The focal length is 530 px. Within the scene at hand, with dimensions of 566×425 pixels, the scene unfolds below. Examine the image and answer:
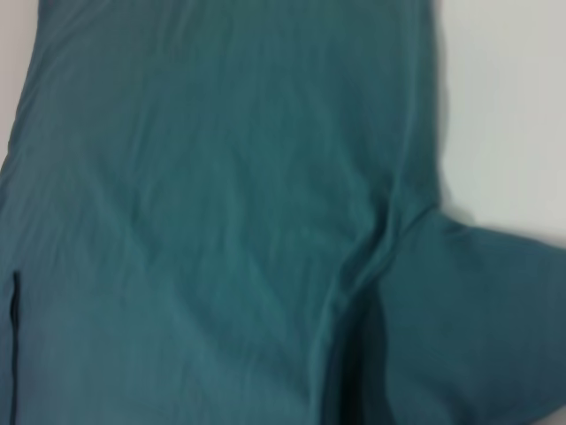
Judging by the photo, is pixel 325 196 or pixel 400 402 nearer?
pixel 400 402

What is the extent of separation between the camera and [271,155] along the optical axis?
0.33m

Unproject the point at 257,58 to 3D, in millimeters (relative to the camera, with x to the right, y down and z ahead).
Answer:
(-21, -109, 376)

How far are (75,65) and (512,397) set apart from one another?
543mm

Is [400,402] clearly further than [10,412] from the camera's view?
No

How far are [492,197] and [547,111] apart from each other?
43 mm

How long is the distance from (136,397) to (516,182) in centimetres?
25.5

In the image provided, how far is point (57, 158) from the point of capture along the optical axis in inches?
21.01

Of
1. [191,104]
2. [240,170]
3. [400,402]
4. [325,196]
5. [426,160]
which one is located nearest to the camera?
[400,402]

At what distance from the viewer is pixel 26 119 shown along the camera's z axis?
2.040ft

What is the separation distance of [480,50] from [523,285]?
0.12 m

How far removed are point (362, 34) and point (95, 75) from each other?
0.33 metres

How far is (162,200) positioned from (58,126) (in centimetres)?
23.2

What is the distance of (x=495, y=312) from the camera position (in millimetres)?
217

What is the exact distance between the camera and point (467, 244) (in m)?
0.23

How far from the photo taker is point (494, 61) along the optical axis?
257 millimetres

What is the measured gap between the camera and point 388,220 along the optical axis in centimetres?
26.0

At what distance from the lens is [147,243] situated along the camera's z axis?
0.39 m

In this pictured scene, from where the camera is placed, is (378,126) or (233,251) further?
(233,251)

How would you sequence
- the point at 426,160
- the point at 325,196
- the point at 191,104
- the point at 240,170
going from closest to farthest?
the point at 426,160 < the point at 325,196 < the point at 240,170 < the point at 191,104

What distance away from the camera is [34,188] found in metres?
0.54

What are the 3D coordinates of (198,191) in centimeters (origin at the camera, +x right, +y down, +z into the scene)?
(-6.2, -1.6, 36.9)

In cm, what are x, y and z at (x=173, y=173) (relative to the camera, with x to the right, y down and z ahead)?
(-8.4, -3.0, 39.5)
